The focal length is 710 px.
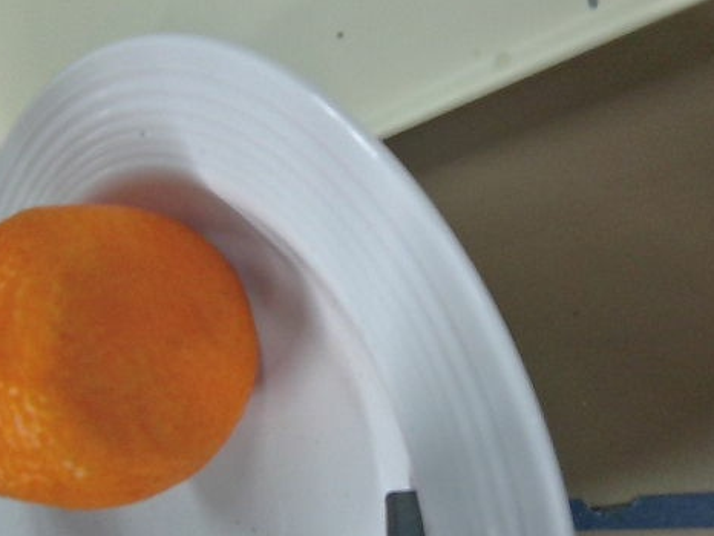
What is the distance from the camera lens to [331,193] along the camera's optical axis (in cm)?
12.5

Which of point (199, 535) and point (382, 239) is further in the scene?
point (199, 535)

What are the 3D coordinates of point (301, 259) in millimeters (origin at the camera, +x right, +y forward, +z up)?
(-11, 136, 2)

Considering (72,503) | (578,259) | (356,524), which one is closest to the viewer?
(72,503)

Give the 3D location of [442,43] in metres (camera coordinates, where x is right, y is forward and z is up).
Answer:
(0.024, 0.196, 0.062)

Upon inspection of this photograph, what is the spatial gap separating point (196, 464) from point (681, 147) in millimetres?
135

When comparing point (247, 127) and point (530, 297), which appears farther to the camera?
point (530, 297)

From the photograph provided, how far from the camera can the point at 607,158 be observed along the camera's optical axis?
0.178 metres

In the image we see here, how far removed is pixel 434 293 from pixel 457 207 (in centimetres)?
9.4

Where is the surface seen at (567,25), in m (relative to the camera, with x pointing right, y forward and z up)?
(0.053, 0.176, 0.061)

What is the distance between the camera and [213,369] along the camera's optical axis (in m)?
0.161

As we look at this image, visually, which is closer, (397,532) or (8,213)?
(397,532)

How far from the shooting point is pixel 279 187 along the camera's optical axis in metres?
0.134

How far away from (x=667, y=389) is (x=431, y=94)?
0.103m

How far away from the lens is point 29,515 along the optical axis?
211 millimetres

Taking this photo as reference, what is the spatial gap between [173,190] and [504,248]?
92 mm

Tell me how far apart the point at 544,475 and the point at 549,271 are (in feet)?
0.311

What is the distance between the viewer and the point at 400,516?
0.448 ft

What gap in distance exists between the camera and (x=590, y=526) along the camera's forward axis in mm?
201

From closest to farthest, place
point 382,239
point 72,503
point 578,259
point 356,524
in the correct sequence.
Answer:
point 382,239 → point 72,503 → point 356,524 → point 578,259

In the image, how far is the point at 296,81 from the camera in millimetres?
127

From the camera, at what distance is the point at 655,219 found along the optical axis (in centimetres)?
17.5

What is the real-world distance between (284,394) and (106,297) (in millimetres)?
51
